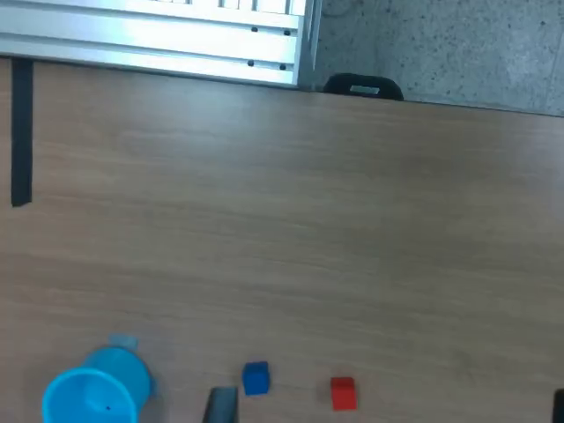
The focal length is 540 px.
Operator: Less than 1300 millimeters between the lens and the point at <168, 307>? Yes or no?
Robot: Yes.
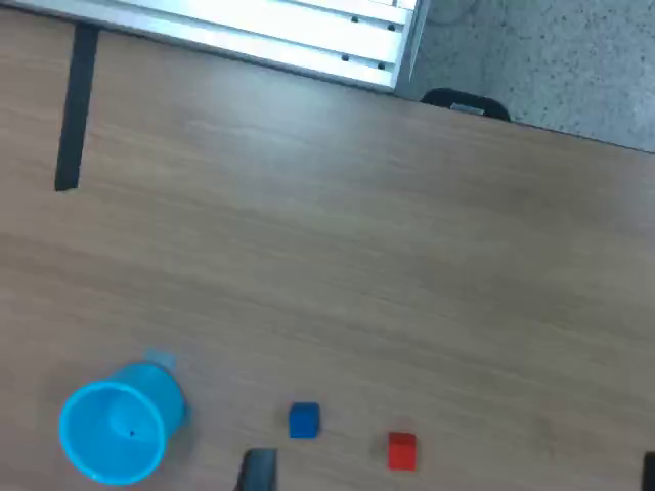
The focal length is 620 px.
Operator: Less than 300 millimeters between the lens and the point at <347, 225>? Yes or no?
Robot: No.
